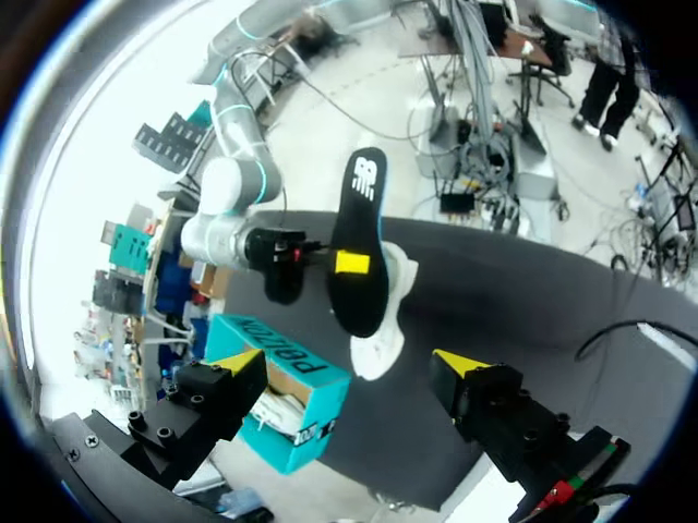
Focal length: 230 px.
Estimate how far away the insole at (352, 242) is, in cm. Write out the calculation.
Physical size: about 6.6 cm
Edge pixels: (331, 242), (380, 242)
Size in the image = 380 - 331 = 49 px
Distance = focal length * physical size / size in the image = 230 * 6.6 / 49 = 31.0 cm
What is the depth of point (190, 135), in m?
1.75
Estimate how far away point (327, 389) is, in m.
0.42
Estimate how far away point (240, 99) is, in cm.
38.4
